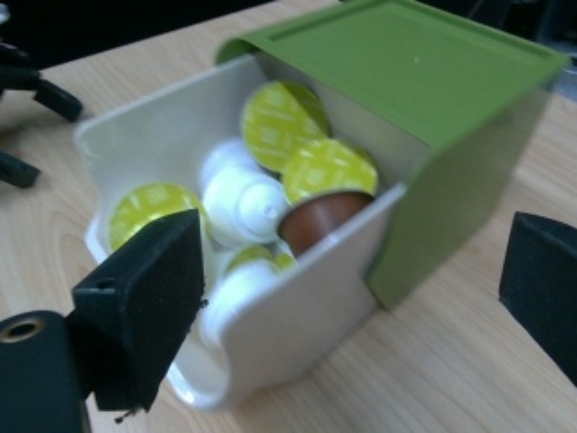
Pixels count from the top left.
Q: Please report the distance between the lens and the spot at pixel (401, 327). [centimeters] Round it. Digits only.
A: 24
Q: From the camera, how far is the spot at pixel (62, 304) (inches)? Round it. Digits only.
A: 10
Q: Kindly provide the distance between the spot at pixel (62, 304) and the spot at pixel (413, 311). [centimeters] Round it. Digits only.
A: 23
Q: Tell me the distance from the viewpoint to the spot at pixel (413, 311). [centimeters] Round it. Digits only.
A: 24
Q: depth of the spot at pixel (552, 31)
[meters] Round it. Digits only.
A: 1.60
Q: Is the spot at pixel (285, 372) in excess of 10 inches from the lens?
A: no
